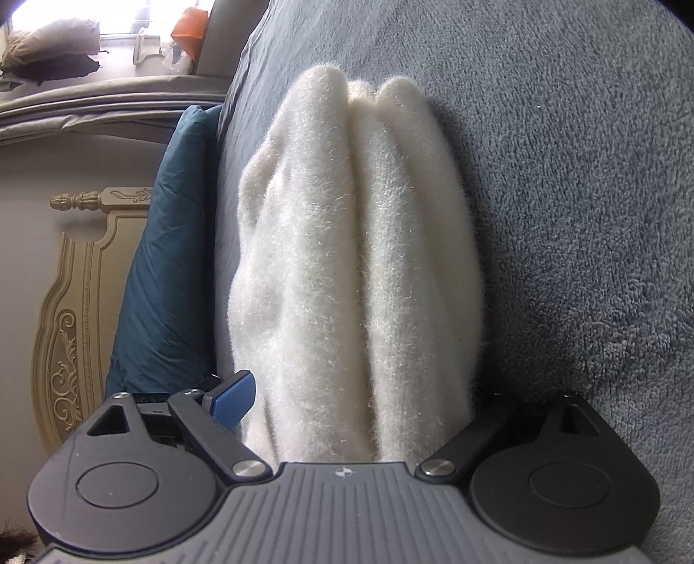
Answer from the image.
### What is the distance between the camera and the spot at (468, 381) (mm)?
111 millimeters

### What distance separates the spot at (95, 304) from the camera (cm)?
112.2 centimeters

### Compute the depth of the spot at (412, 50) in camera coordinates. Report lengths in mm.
136 millimeters

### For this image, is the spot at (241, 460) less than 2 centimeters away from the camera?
no

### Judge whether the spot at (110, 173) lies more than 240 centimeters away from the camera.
no

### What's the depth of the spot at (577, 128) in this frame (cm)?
7.1 centimeters

